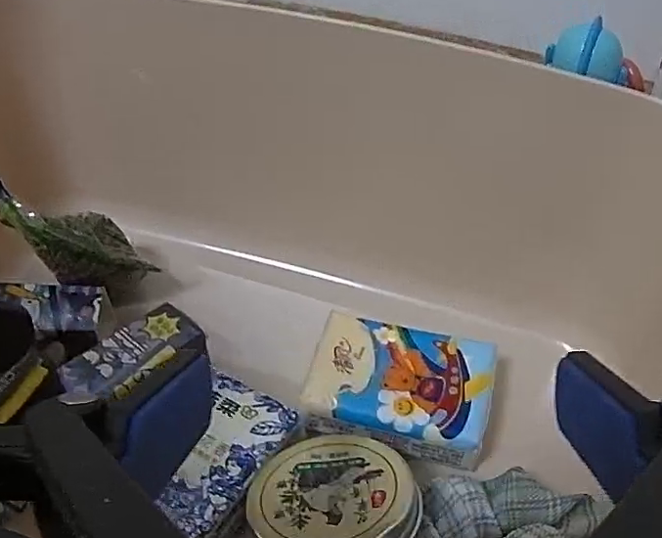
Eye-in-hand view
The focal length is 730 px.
[request] Tell me the distance between the camera and the checked cloth at (513, 516).
A: 21.8 cm
B: 11.9 cm
[reply] A
[request] Tell me the distance between the camera and the point at (644, 65).
A: 173.9 cm
B: 48.5 cm
C: 91.8 cm
D: 25.6 cm
[reply] B
[request] Tell me the distance between the camera and the blue toy at (587, 52).
A: 68.0 cm
B: 39.1 cm
C: 205.7 cm
D: 118.2 cm
[reply] B
